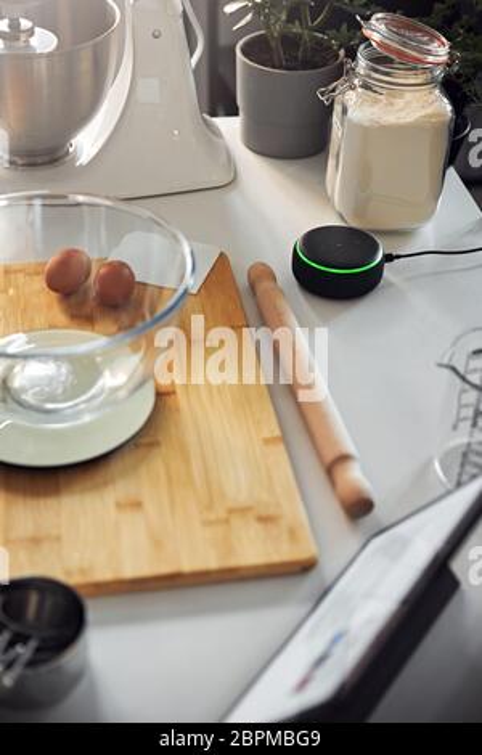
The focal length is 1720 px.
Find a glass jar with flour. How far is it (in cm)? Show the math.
Position in the image: (391, 127)
Edges: (378, 228), (402, 16)
Size in pixels = sqrt((402 - 378)^2 + (228 - 16)^2) = 213 px
True size: about 23.9 cm
Depth = focal length * true size / size in pixels = 1720 * 23.9 / 213 = 193.0 cm
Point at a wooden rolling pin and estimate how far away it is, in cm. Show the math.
Position in the image: (318, 408)
Edges: (257, 264), (363, 514)
Size in pixels = sqrt((363 - 257)^2 + (514 - 264)^2) = 272 px
True size: about 26.3 cm
Depth = focal length * true size / size in pixels = 1720 * 26.3 / 272 = 166.3 cm
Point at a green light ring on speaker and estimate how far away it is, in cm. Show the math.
Position in the image: (334, 269)
Edges: (296, 253), (378, 264)
Size in pixels = sqrt((378 - 296)^2 + (264 - 253)^2) = 83 px
True size: about 9.0 cm
Depth = focal length * true size / size in pixels = 1720 * 9.0 / 83 = 186.5 cm
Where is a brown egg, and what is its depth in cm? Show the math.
Position in the image: (68, 272)
Edges: (50, 289), (85, 253)
Size in pixels = sqrt((85 - 50)^2 + (289 - 253)^2) = 50 px
True size: about 5.5 cm
Depth = focal length * true size / size in pixels = 1720 * 5.5 / 50 = 189.2 cm
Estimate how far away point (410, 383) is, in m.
1.762
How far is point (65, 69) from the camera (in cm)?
191.3
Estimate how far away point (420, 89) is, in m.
1.905
